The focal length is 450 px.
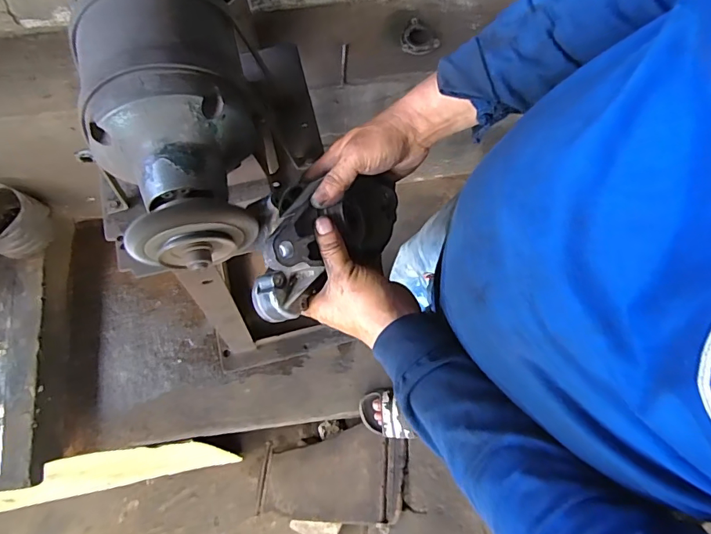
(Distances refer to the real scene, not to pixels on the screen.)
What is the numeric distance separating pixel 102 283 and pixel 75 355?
22.1 cm

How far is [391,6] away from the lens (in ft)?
3.227

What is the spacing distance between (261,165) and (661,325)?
480mm

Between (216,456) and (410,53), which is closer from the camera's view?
(410,53)

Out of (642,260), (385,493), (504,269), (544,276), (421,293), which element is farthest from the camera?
(385,493)

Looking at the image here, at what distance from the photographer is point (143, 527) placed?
6.054ft

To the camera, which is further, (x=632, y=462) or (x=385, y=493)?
(x=385, y=493)

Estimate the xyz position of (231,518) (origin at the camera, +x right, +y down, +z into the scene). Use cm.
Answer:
(-51.9, 104.3, 186.4)

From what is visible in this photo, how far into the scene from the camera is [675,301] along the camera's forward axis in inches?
7.53

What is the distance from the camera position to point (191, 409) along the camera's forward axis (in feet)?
4.079

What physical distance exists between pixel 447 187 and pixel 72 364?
123.8 centimetres

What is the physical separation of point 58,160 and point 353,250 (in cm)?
100.2

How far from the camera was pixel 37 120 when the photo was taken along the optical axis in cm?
91.6

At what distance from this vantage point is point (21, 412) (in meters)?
1.093

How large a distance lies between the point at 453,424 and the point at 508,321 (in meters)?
0.106

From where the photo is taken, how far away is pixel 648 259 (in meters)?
0.215

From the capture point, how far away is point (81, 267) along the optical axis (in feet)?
4.404

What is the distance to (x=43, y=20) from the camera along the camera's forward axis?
2.954 feet

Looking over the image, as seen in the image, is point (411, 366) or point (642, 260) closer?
point (642, 260)

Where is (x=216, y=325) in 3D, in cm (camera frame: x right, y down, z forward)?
(-31.4, 13.2, 100.6)

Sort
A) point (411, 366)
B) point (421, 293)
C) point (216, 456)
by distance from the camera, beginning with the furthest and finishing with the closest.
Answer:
point (216, 456), point (421, 293), point (411, 366)

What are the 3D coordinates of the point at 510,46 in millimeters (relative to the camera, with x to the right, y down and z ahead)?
(127, -181, 378)

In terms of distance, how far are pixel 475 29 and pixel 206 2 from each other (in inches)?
28.83
